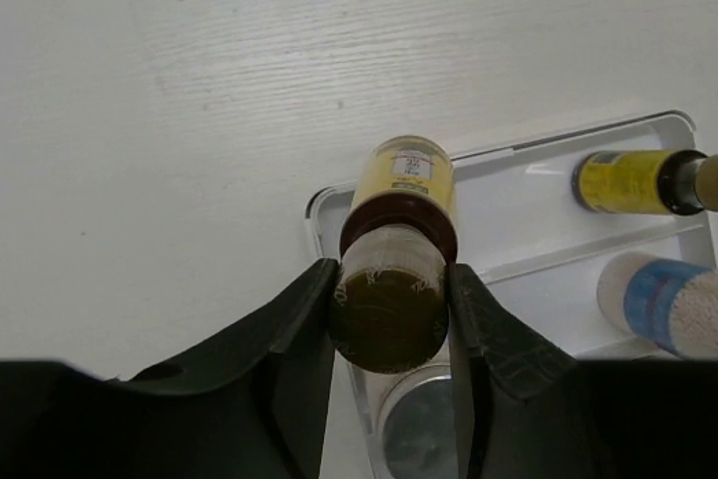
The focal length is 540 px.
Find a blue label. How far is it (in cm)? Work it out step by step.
Position in the image: (656, 284)
Edge pixels: (644, 337), (675, 261)
Span in pixels = sqrt((675 - 644)^2 + (337 - 261)^2) = 82 px
Physical span: about 5.2 cm
Depth = focal length * physical span / span in pixels = 540 * 5.2 / 82 = 34.2 cm
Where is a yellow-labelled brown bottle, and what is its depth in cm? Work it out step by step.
Position in the image: (684, 181)
Edge pixels: (676, 150), (676, 213)
Span in pixels = 213 - 150 = 63 px
Physical span: about 3.4 cm
Depth = focal length * physical span / span in pixels = 540 * 3.4 / 63 = 29.1 cm
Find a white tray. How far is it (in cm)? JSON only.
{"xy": [540, 250], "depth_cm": 39.2}
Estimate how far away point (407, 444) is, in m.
0.230
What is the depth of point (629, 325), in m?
0.365
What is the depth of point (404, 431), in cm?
23.0
